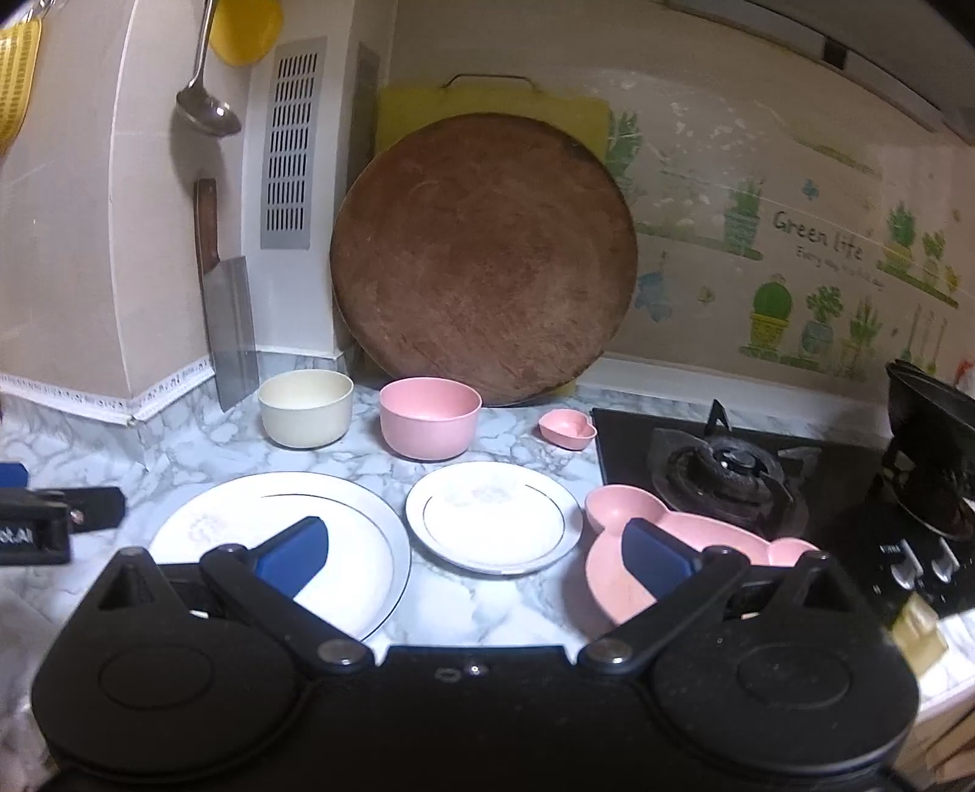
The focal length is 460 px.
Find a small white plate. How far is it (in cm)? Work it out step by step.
Pixel: (494, 524)
Endpoints: (405, 506), (580, 532)
Apparent size = √((580 - 405)² + (532 - 506)²) = 177 px
Real size ≈ 15.6 cm
Depth = focal length × real size / apparent size = 460 × 15.6 / 177 = 40.5 cm
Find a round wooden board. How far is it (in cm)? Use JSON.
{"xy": [485, 259], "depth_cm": 53.1}
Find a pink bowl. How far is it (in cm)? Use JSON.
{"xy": [430, 427], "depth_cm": 46.0}
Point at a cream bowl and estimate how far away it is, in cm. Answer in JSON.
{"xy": [305, 418], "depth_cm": 45.7}
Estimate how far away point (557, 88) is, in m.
0.539
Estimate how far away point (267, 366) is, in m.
0.620
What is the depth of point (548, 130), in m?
0.450
